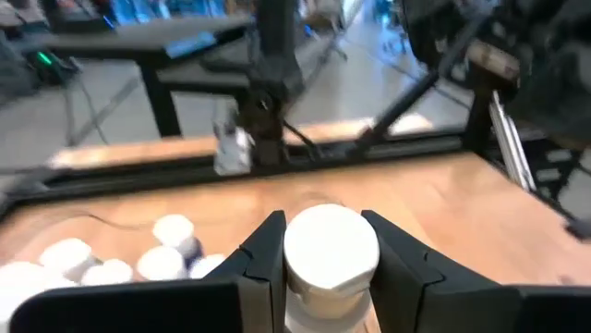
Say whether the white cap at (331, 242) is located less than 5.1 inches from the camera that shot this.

yep

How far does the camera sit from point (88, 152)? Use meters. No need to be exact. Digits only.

0.59

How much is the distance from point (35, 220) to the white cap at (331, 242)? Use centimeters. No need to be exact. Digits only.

51

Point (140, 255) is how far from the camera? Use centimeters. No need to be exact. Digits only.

36

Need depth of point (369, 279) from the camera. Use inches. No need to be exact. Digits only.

3

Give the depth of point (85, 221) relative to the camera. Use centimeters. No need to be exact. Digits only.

41

